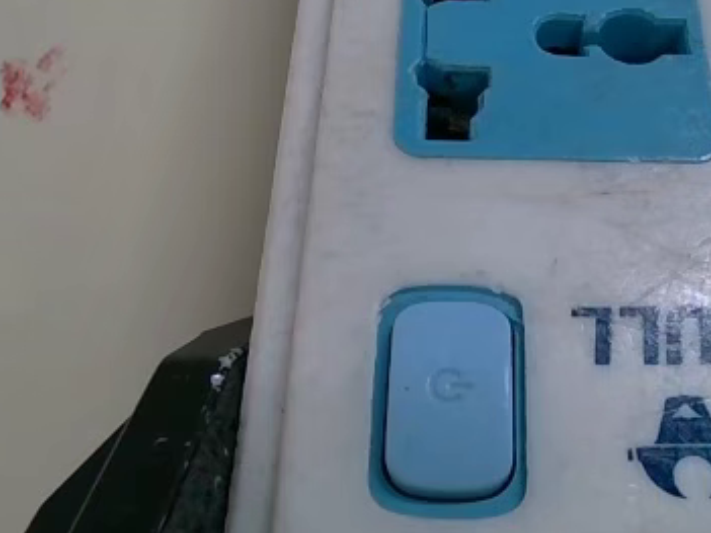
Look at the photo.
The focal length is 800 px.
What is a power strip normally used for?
Plugging in several electrical devices.
What's the distance to the power strip located at (564, 240) from the camera position (centimetres)?
7.6
I need to know which of point (260, 463) and point (23, 100) is farther from the camera.
point (23, 100)
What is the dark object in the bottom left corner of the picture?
It is a black finger or jaw, most likely part of the gripper.
What's the range from the camera to point (323, 201) (centimetres)?
8.1
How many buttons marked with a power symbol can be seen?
Just one.
